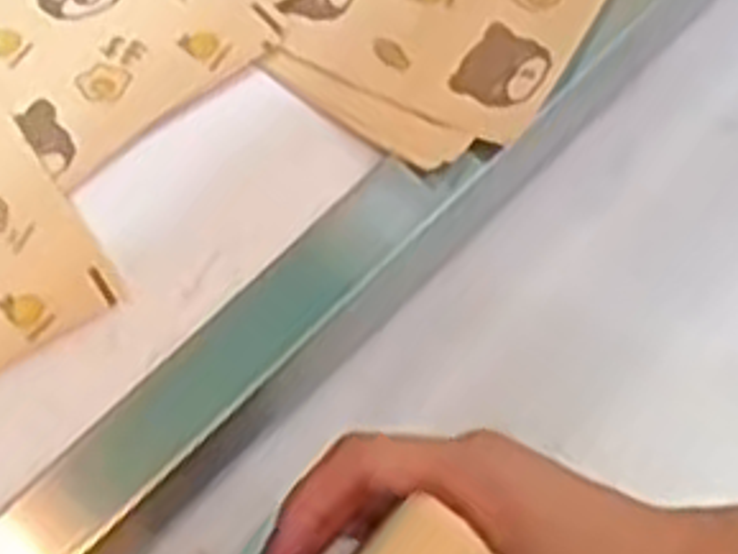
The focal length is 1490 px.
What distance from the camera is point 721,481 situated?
63.7 cm

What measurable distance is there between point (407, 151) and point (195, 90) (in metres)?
0.082

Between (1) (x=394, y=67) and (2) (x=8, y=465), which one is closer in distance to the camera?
(2) (x=8, y=465)

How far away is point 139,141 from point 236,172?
37 millimetres

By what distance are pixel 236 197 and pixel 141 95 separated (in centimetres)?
5.3

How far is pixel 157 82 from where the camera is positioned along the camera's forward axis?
546 millimetres

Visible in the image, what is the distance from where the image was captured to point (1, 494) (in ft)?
1.578

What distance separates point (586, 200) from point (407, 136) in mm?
146

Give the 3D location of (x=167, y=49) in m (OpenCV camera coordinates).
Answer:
(-0.075, -0.085, 0.551)

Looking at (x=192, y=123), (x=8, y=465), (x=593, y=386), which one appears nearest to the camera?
(x=8, y=465)

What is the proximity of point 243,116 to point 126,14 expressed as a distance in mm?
62

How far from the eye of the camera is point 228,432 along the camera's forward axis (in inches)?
23.66

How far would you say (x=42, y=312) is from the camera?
50.4 cm

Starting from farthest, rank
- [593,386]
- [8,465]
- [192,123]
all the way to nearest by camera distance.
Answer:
[593,386]
[192,123]
[8,465]

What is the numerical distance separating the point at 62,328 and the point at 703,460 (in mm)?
283

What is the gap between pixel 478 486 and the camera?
1.605ft

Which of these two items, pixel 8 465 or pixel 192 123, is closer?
pixel 8 465

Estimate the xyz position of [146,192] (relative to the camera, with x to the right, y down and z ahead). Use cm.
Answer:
(-7.9, -3.0, 52.9)

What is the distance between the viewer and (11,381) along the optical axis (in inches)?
19.41

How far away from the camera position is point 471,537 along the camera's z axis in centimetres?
47.8

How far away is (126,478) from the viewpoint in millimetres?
585

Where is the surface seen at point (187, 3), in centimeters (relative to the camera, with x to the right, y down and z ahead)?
(-6.9, -10.4, 55.9)
